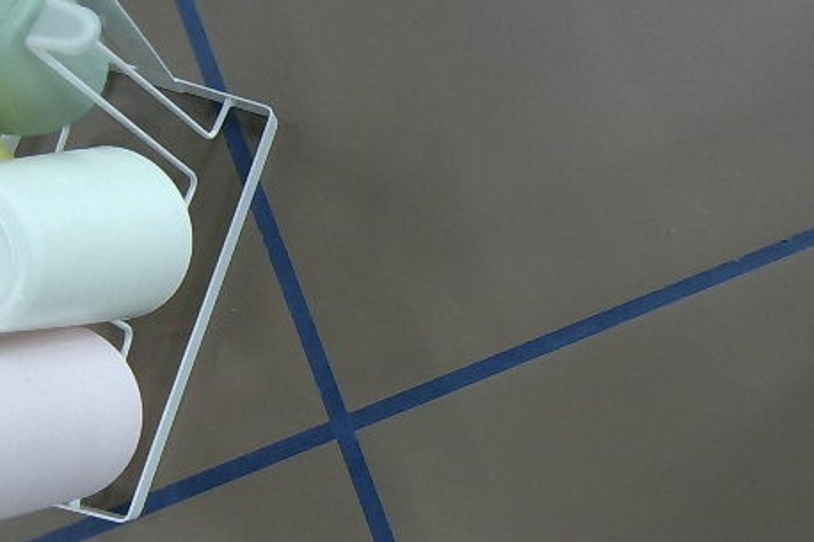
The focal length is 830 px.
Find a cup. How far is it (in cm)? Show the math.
Position in the image: (75, 237)
Edges: (58, 153), (76, 324)
Apparent span = √((76 - 58)² + (324 - 153)²) = 172 px
Physical span ≈ 6.6 cm
Depth = focal length × physical span / apparent span = 830 × 6.6 / 172 = 31.8 cm
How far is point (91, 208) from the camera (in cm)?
30.8
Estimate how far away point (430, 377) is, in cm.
44.2
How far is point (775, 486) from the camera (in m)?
0.44
